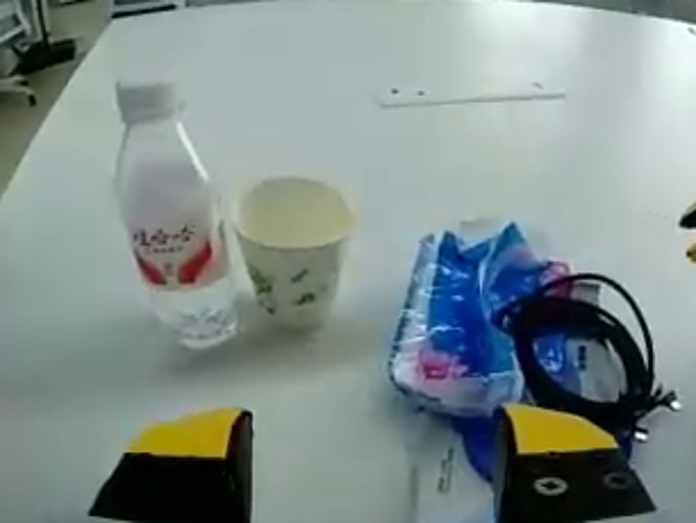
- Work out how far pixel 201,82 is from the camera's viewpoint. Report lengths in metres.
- About 0.614 m
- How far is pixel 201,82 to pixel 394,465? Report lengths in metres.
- About 0.561 m
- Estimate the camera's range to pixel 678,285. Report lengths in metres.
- About 0.344 m
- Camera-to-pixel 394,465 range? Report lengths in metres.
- About 0.248 m
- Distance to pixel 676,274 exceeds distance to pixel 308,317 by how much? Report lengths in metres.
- About 0.049 m
